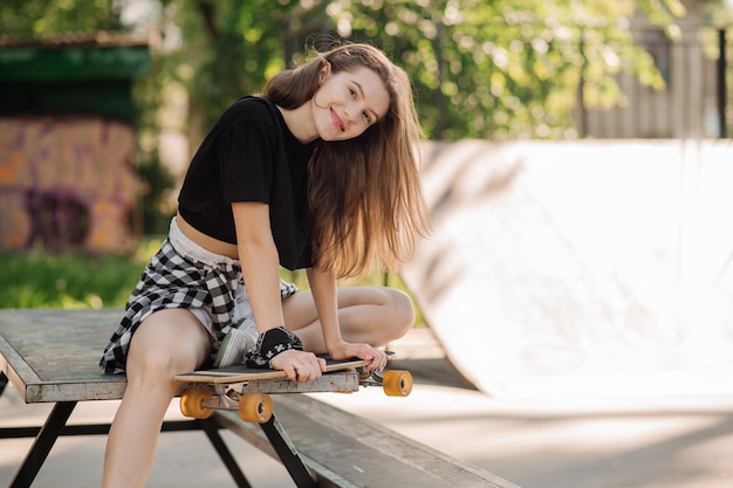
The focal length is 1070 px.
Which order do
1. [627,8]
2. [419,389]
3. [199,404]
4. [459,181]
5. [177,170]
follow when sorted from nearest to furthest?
[199,404]
[419,389]
[459,181]
[627,8]
[177,170]

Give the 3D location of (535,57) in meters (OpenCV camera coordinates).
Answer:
(1.53, -1.68, 9.69)

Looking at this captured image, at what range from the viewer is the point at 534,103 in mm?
10938

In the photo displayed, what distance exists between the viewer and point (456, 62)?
9.41 metres

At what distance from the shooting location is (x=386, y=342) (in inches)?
123

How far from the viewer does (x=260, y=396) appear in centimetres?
235

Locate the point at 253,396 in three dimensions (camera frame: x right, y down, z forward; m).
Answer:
(-0.25, 0.33, 2.34)

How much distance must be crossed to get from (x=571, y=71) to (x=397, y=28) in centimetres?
210

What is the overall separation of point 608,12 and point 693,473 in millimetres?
10221

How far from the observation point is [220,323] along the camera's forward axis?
9.20ft

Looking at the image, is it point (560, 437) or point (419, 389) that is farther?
point (419, 389)

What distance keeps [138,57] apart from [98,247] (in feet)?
8.36

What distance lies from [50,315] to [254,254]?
1708 millimetres

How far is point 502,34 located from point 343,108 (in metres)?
7.39

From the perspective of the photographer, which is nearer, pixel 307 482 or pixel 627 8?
pixel 307 482

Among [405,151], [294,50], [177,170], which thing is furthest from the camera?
[177,170]

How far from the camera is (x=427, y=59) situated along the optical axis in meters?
9.32

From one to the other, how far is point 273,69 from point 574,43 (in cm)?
328

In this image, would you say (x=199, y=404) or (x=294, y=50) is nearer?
(x=199, y=404)

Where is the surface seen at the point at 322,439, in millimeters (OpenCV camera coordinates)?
(-129, 573, 3145)

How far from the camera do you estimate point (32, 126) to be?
14391 millimetres

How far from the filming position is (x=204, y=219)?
9.45 feet

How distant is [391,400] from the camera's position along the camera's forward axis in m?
5.29
